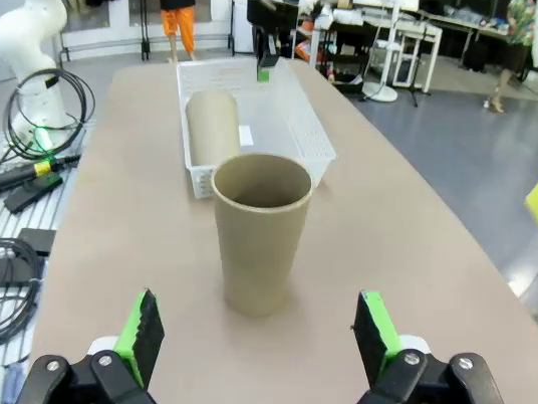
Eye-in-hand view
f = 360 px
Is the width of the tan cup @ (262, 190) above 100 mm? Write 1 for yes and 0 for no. 0
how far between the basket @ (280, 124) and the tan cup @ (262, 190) about 371 mm
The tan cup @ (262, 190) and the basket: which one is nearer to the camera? the tan cup
